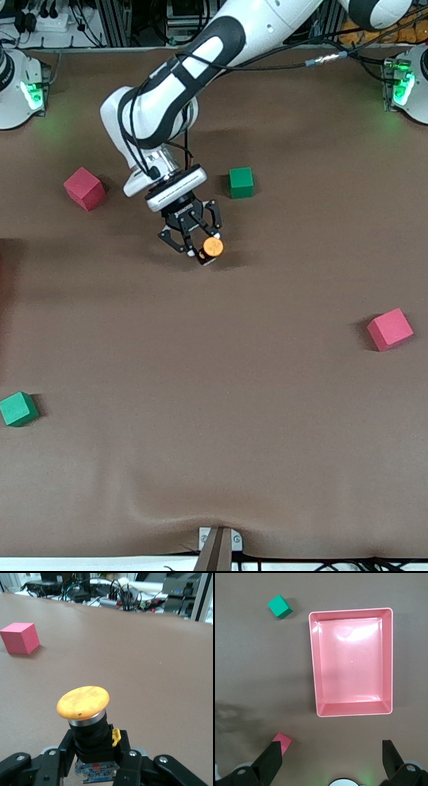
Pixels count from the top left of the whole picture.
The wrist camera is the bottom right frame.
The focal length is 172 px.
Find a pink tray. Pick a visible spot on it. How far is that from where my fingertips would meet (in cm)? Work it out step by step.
Where the fingertips would meet: at (332, 742), depth ≈ 16.4 cm
Pink tray: at (353, 711), depth ≈ 57.0 cm
Ahead = object depth - fingertip depth = 57.0 - 16.4 = 40.6 cm
Right of the fingertips ≈ 4.5 cm
Down from the fingertips ≈ 4.3 cm
Distance = √(ahead² + right² + down²) = √(40.6² + 4.5² + 4.3²) = 41.1 cm
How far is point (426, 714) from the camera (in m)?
0.649
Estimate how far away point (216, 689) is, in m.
0.644
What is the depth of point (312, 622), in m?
0.516
